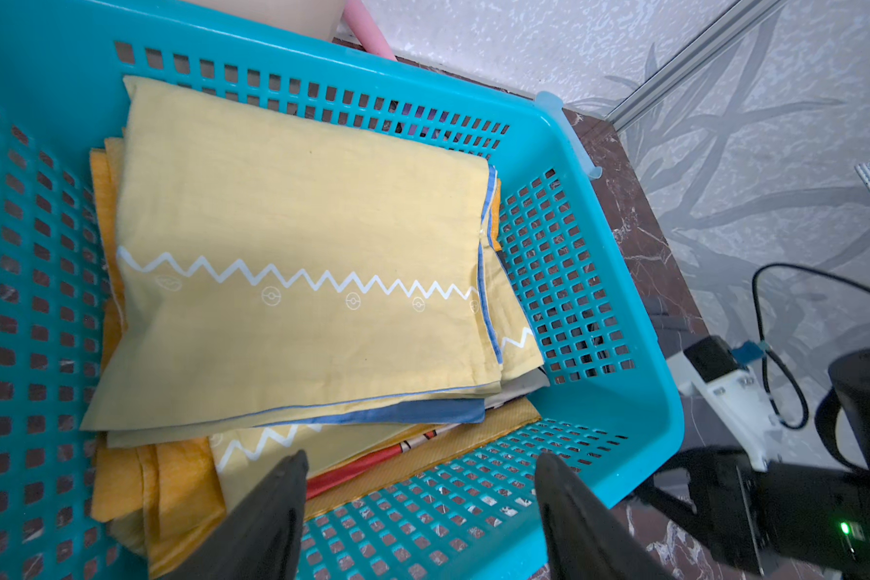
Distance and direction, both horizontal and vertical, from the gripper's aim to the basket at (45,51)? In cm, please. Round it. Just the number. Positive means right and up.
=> (-16, +11)
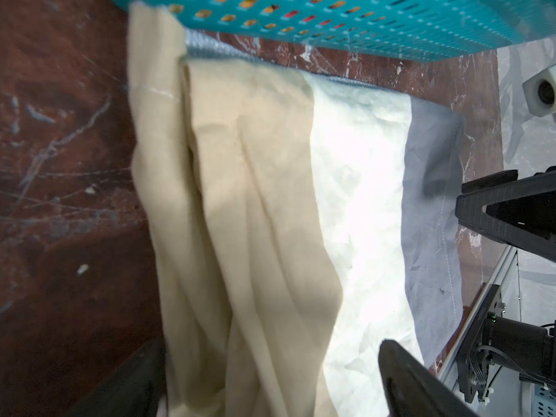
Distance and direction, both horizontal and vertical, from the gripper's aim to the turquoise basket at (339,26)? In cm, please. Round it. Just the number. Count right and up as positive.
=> (+3, +11)
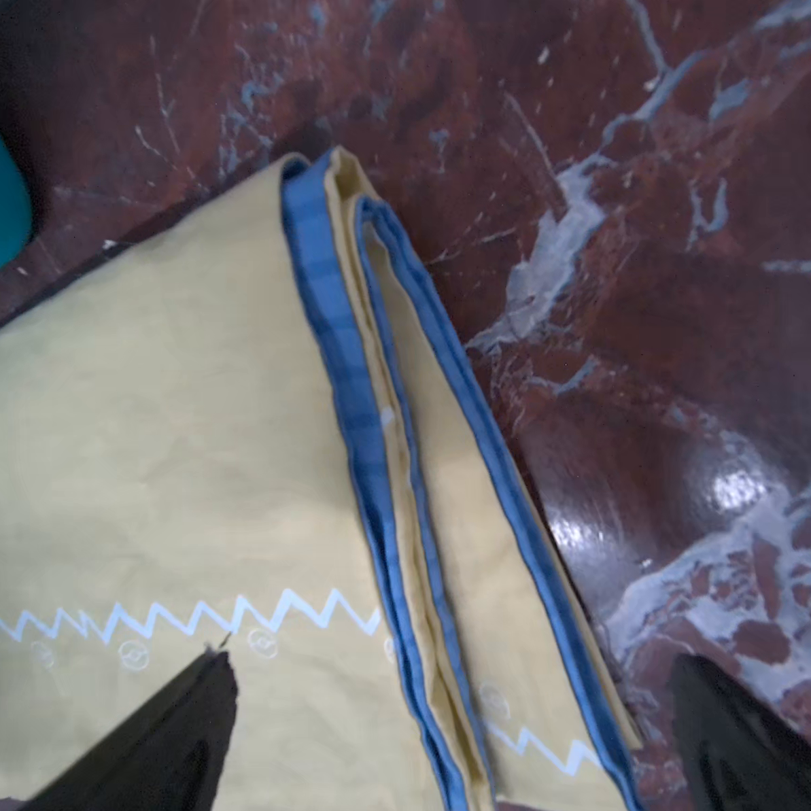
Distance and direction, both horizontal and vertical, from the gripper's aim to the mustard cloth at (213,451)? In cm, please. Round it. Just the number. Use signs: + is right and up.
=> (-7, +2)
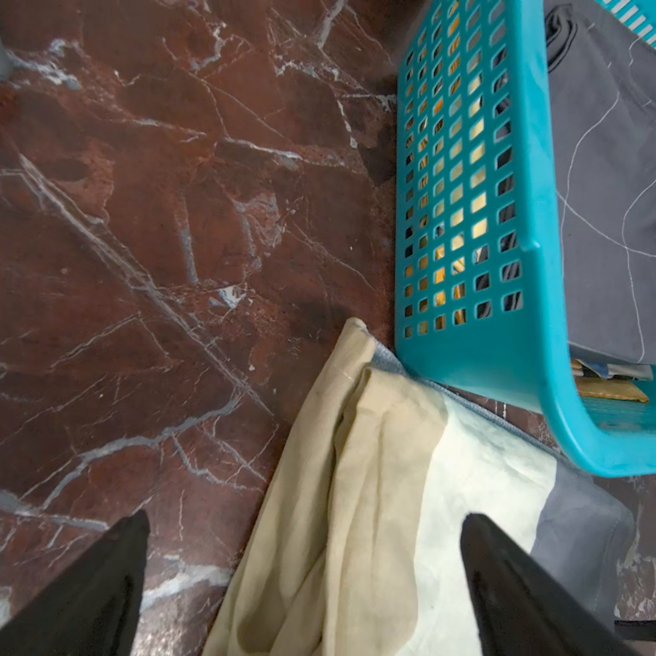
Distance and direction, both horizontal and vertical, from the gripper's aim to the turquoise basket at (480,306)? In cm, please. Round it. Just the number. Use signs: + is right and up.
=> (+7, +3)
